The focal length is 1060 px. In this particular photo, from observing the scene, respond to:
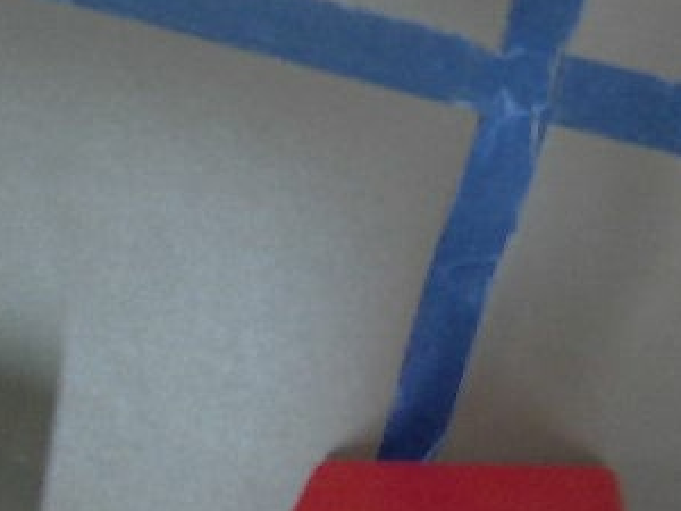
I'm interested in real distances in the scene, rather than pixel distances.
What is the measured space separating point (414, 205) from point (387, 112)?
14 mm

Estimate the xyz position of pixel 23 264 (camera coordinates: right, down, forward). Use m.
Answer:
(-0.053, 0.002, 0.176)

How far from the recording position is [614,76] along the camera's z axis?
0.151 m

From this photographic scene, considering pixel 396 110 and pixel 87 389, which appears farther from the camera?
pixel 87 389

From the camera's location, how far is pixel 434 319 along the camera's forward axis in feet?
0.538

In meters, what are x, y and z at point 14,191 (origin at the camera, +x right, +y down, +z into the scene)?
(-0.053, -0.010, 0.174)

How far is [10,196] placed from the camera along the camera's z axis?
174 mm

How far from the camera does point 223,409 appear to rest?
0.575ft

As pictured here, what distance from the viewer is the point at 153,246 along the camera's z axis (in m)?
0.171

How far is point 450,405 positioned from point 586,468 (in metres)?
0.023

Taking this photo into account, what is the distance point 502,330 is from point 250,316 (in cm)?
4.0

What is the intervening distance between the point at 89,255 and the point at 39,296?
0.039ft

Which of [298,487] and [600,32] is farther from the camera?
[298,487]

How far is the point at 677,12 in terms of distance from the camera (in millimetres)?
147

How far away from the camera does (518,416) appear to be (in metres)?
0.165

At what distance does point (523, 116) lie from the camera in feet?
0.507

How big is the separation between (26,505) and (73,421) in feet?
0.066

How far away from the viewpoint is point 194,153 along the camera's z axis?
16.6 centimetres

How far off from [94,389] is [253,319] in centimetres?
3.2

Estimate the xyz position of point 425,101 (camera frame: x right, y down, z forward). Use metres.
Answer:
(0.012, -0.023, 0.157)

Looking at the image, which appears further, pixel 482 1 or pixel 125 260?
pixel 125 260
